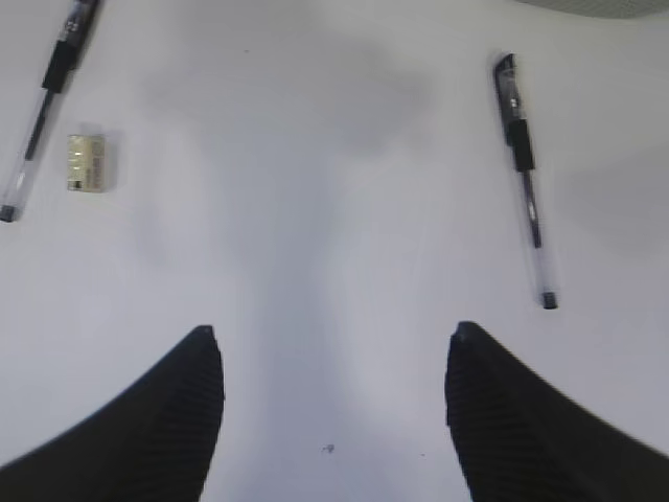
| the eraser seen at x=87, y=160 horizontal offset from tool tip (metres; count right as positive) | -0.134 |
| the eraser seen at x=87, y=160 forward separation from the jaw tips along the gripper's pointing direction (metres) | 0.186 |
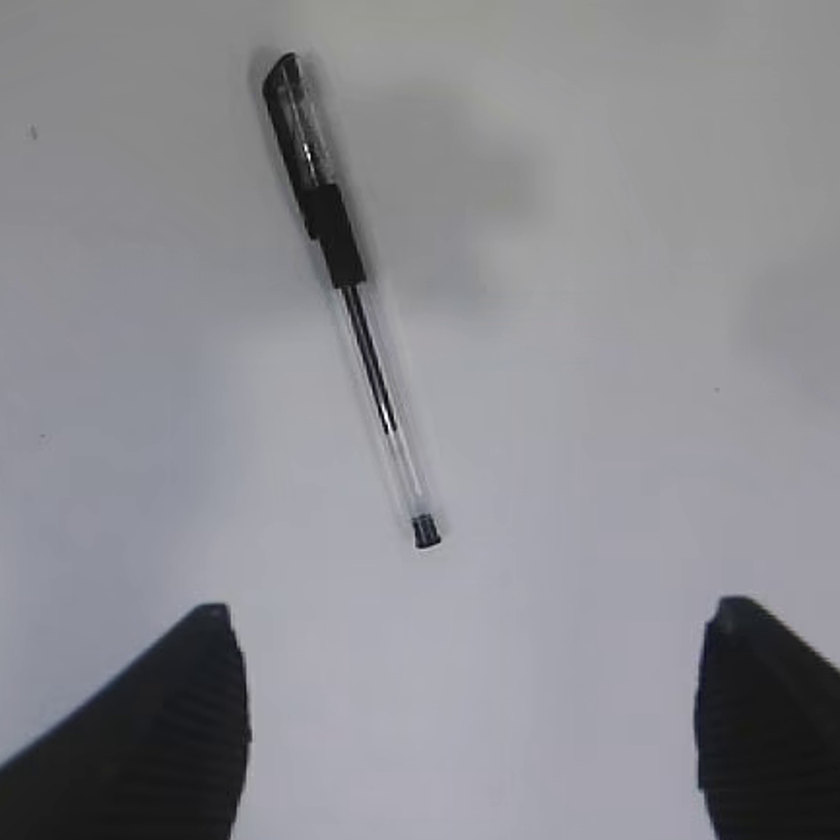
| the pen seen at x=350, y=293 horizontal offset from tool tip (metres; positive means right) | -0.032 |
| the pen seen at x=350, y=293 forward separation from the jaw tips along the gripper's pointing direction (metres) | 0.177 |
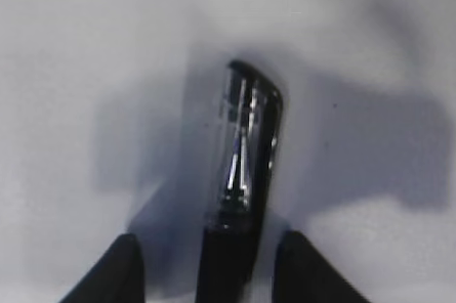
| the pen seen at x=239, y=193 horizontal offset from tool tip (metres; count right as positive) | 0.007 |
